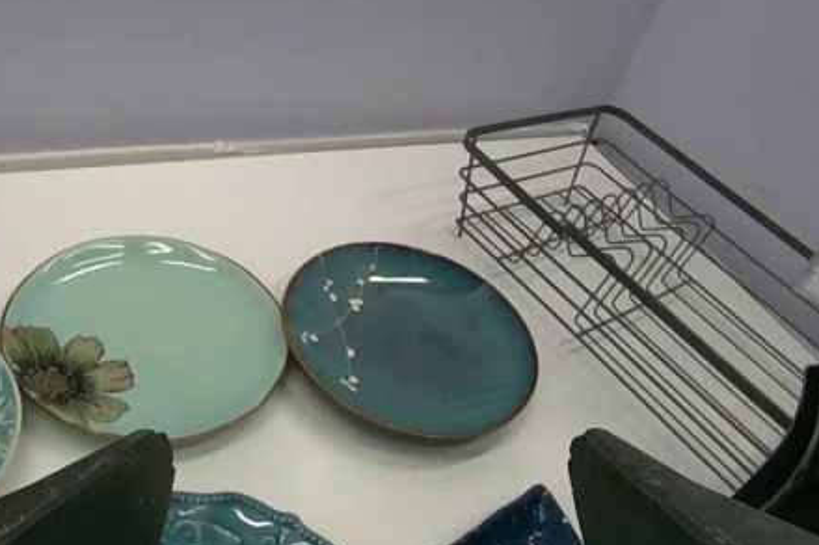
Q: I want a half-size crop that includes the pale mint plate at pixel (134, 332). Which half do I discard, right or left?
A: right
Q: Which half, bottom or top, does the pale mint plate at pixel (134, 332) occupy after the frame is given a three-quarter turn anticlockwise?
A: top
